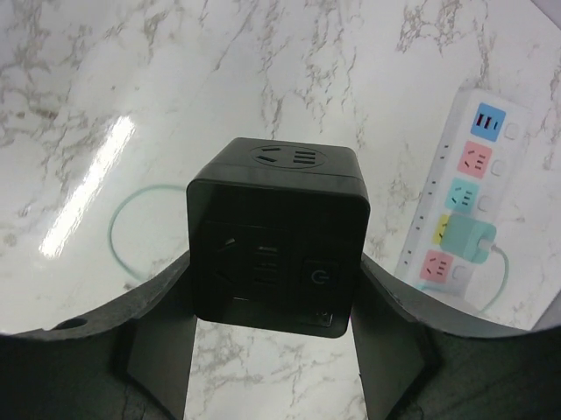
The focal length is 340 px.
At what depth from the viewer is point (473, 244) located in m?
0.341

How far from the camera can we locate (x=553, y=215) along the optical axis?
16.96 inches

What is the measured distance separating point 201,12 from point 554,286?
0.544 m

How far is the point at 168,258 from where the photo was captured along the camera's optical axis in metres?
0.373

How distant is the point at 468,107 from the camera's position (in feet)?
1.194

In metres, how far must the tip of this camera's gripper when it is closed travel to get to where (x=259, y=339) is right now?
0.286

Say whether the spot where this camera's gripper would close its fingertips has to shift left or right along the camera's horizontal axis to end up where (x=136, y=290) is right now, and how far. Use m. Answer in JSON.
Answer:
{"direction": "left", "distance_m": 0.040}

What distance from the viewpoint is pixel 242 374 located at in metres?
0.406

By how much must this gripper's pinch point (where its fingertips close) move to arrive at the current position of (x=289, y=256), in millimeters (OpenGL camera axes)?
(6, 5, 35)

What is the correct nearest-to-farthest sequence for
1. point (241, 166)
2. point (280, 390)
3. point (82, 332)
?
point (82, 332) → point (241, 166) → point (280, 390)

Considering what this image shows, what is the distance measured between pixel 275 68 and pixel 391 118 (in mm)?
139

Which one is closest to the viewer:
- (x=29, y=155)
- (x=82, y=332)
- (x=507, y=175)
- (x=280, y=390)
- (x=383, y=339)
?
(x=82, y=332)

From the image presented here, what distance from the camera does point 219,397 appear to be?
40.7cm

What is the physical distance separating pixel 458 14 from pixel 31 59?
1.461 ft

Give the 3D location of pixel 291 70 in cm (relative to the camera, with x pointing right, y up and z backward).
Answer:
(1.3, 14.8, -36.0)

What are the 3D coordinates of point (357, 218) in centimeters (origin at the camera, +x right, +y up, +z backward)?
(2.4, -0.2, -10.7)

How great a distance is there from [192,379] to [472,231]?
349 millimetres

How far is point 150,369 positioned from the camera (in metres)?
0.085

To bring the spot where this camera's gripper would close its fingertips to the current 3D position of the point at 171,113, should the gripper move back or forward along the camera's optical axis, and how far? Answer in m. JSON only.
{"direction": "forward", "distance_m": 0.202}

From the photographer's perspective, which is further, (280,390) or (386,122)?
(280,390)

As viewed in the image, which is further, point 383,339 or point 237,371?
point 237,371

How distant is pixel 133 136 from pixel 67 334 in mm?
322

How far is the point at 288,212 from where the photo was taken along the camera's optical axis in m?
0.108

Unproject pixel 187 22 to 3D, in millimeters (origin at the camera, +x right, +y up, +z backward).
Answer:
(-92, 189, -340)

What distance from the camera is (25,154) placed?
13.30 inches

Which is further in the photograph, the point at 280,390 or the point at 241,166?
the point at 280,390

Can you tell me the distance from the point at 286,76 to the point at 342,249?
294 millimetres
